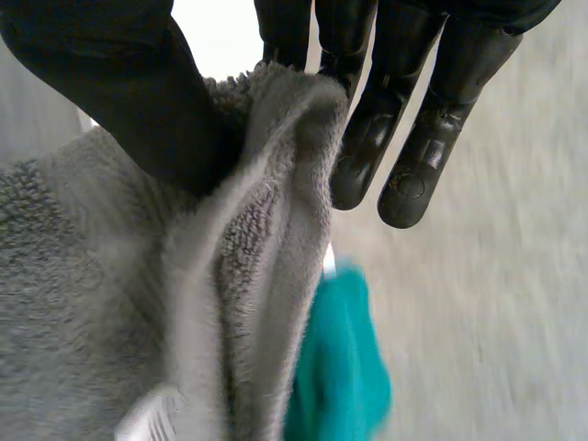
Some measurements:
- line length pixel (254, 30) to pixel (522, 59) (centimeters): 40.2
- estimated depth of pixel (522, 59) (centimeters): 52.1
- 3D dist pixel (483, 357) to pixel (582, 317) (centimeters): 15.2
